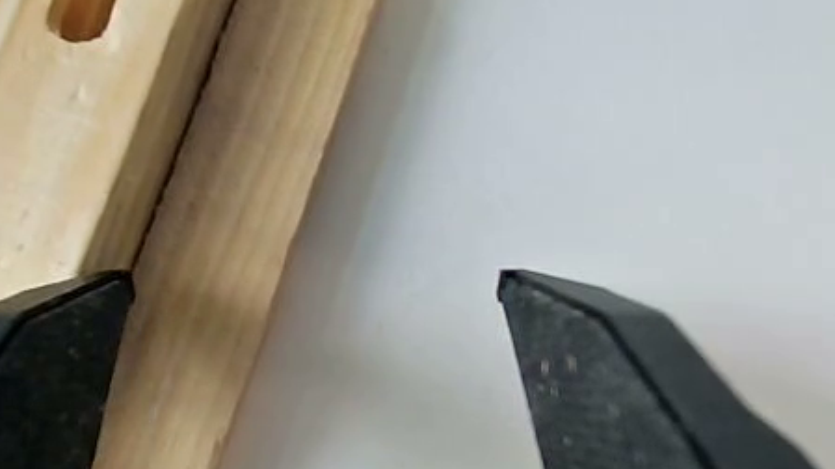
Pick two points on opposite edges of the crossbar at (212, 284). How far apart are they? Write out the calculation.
True size ≈ 2.7 cm
Endpoints: (138, 260), (270, 304)
Size in the image = √((270 - 138)² + (304 - 260)²) = 139 px
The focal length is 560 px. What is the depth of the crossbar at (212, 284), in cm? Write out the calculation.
Distance = focal length · true size / size in the image = 560 · 2.7 / 139 = 10.9 cm
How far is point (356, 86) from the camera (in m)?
0.12
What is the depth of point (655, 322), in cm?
7.0
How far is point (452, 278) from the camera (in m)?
0.11
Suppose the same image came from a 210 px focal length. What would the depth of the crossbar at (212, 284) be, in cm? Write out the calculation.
Distance = focal length · true size / size in the image = 210 · 2.7 / 139 = 4.1 cm
